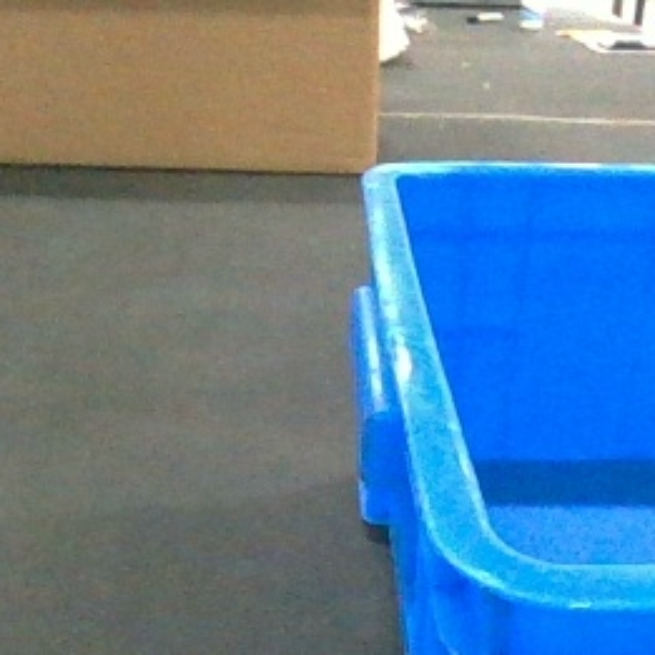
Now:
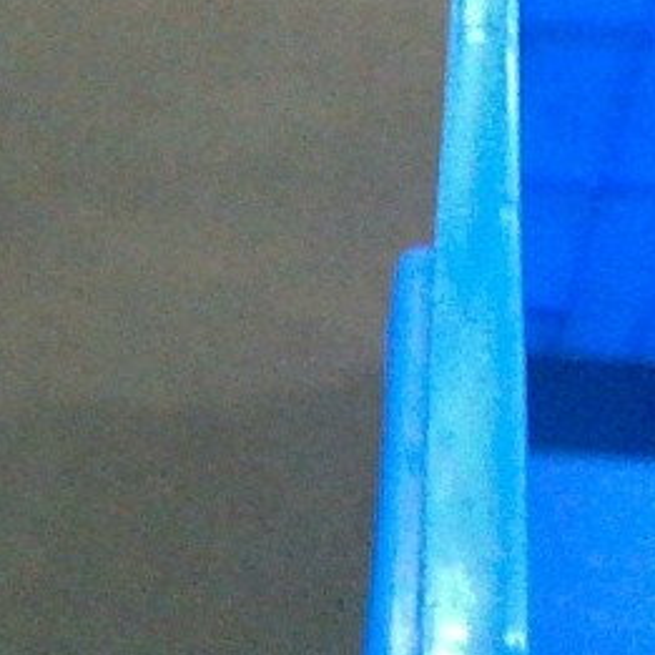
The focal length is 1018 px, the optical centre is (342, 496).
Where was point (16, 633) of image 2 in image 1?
[99, 618]
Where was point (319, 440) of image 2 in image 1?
[296, 516]
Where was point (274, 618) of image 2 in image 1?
[279, 600]
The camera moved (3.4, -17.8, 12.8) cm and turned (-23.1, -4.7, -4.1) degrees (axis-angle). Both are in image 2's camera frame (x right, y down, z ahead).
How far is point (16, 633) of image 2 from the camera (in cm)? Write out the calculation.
In image 1: (99, 618)
Lens distortion: small
Without the rotation = (99, 618) rotated by (23.1, 4.7, 4.1) degrees = (186, 185)
Shift in y = 185 - 633 = -448 px
Pixels from centre = 185 - 496 = -311 px
Depth = (focal length * move down - pixels from centre * move ahead) / shift = (1018 * (-17.8) - (-311) * 12.8) / (-448) = (-18120.4 - (-3980.8)) / (-448) = -14139.6 / (-448) = 31.6 cm
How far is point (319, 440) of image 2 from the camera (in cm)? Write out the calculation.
In image 1: (296, 516)
Lens distortion: small
Without the rotation = (296, 516) rotated by (23.1, 4.7, 4.1) degrees = (395, 85)
Shift in y = 85 - 440 = -355 px
Pixels from centre = 85 - 496 = -411 px
Depth = (focal length * move down - pixels from centre * move ahead) / shift = (1018 * (-17.8) - (-411) * 12.8) / (-355) = (-18120.4 - (-5260.8)) / (-355) = -12859.6 / (-355) = 36.2 cm
